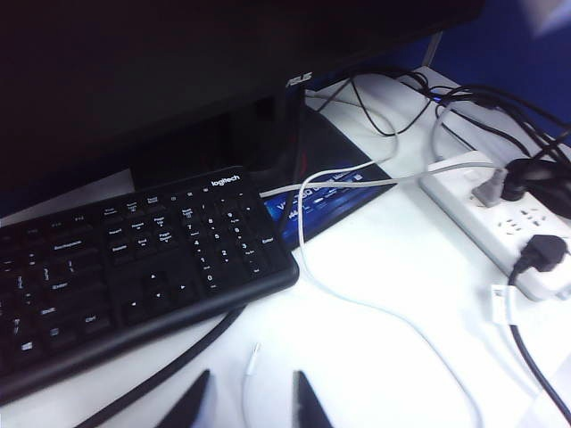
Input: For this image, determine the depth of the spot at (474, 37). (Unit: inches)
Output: The camera is 29 inches from the spot at (474, 37).
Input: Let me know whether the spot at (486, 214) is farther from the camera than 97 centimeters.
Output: No
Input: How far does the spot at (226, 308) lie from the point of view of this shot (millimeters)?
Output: Looks like 341 millimeters.
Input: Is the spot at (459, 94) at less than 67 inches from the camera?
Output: Yes
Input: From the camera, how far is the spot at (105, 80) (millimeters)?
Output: It's 243 millimeters away.
